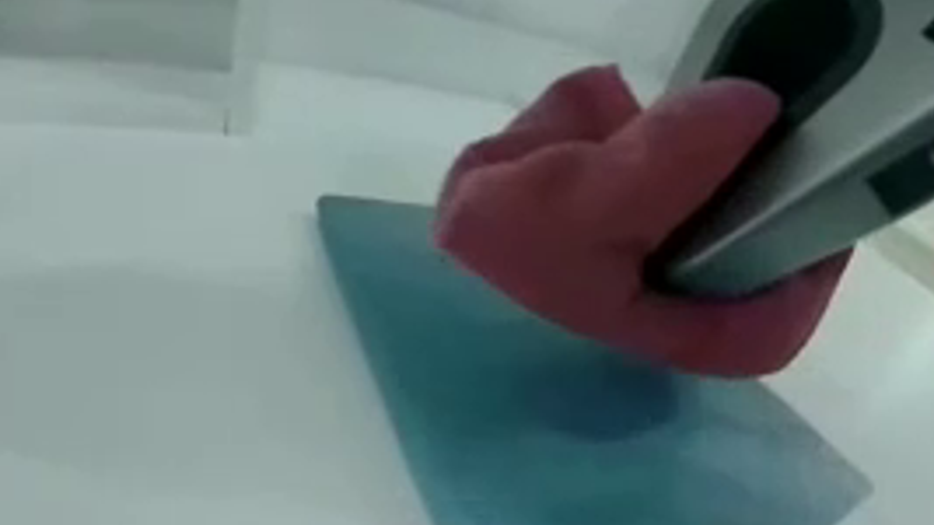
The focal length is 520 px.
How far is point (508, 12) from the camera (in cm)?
56.0
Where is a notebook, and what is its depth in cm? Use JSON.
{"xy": [592, 414], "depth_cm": 16.8}
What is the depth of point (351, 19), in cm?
47.0
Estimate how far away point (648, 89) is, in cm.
69.2
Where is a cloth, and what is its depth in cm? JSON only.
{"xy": [610, 215], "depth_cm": 11.2}
